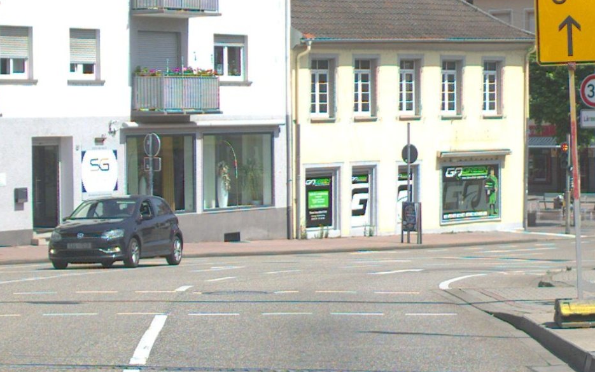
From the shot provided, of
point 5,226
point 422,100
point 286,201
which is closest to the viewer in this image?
point 5,226

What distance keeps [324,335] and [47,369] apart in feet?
11.3

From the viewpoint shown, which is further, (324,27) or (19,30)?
(324,27)

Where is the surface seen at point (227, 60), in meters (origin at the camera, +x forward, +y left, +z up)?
(62.95, 2.02, 3.60)

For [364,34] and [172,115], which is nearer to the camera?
[172,115]

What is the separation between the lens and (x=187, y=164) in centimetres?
6319

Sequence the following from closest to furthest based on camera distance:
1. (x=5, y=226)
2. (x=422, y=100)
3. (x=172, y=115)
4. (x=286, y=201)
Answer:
(x=5, y=226), (x=172, y=115), (x=286, y=201), (x=422, y=100)

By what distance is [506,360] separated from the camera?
16774mm

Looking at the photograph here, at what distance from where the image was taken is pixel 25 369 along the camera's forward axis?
15957mm

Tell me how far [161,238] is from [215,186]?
2009 cm

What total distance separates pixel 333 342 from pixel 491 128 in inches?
2210

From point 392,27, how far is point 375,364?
174 feet

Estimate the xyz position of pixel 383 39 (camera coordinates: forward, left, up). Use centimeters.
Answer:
(6826, -270, 458)

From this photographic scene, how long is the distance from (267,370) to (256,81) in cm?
4809

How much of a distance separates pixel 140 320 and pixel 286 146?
1794 inches

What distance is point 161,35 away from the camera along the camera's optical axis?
60618 millimetres

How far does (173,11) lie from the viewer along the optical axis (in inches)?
2361

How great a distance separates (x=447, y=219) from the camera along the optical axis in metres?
72.0

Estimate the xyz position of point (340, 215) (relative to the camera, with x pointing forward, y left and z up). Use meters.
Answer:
(68.07, -1.33, -0.92)

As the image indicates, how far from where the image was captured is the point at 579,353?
55.5ft

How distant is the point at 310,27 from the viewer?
66.2 m

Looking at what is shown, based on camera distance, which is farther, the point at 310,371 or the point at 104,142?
the point at 104,142

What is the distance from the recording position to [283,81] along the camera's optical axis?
65.3 metres
